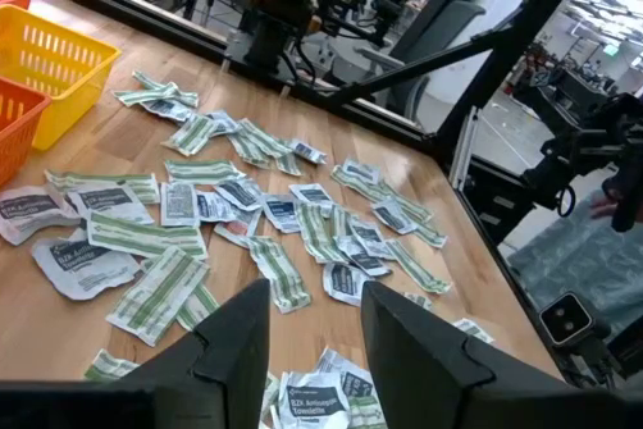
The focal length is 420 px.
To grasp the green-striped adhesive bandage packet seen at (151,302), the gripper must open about 1.3 inches.
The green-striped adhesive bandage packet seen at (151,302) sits 10.9 inches from the camera.
